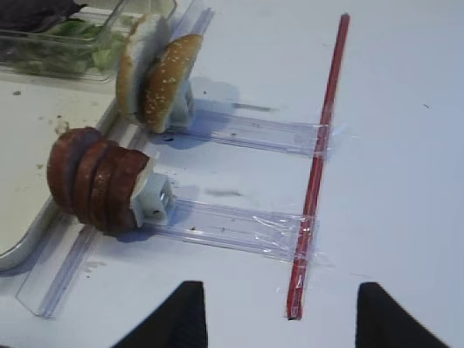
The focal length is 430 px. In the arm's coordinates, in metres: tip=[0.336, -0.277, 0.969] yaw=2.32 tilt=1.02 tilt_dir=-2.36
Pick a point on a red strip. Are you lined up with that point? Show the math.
Red strip: at (319, 149)
Spot straight below the gripper: below the picture
Error right in the picture ≈ 0.029 m
Error up in the picture ≈ 0.228 m
Picture right, in the arm's axes = (cos(yaw), sin(yaw)) = (cos(2.32), sin(2.32)) = (-0.681, 0.732)
Picture up, in the arm's axes = (-sin(yaw), cos(yaw)) = (-0.732, -0.681)
Move = error right × picture right + error up × picture up = 0.029 × (-0.681, 0.732) + 0.228 × (-0.732, -0.681) = (-0.187, -0.134) m
Target = tip + move = (0.336, -0.277) + (-0.187, -0.134) = (0.149, -0.411) m
Length of the move = √((-0.187)² + (-0.134)²) = 0.230 m
Lined up (within 0.02 m)? 0.230 ≥ 0.02, so no
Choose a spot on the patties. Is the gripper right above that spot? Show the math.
Patties: at (97, 179)
Spot straight below the gripper: below the picture
Error right in the picture ≈ -0.129 m
Error up in the picture ≈ 0.139 m
Picture right, in the arm's axes = (cos(yaw), sin(yaw)) = (cos(2.32), sin(2.32)) = (-0.681, 0.732)
Picture up, in the arm's axes = (-sin(yaw), cos(yaw)) = (-0.732, -0.681)
Move = error right × picture right + error up × picture up = -0.129 × (-0.681, 0.732) + 0.139 × (-0.732, -0.681) = (-0.014, -0.189) m
Target = tip + move = (0.336, -0.277) + (-0.014, -0.189) = (0.322, -0.466) m
Length of the move = √((-0.014)² + (-0.189)²) = 0.190 m
Lined up (within 0.02 m)? 0.190 ≥ 0.02, so no
